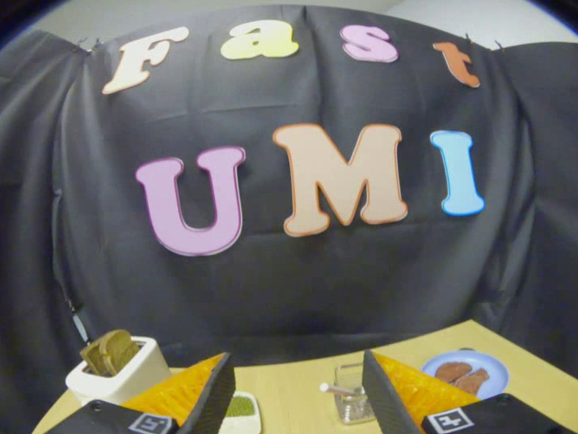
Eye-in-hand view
### Where in the image can you see a white toaster?
[145, 370]

### How much distance separates the camera from the point at [428, 341]?
20.4 inches from the camera.

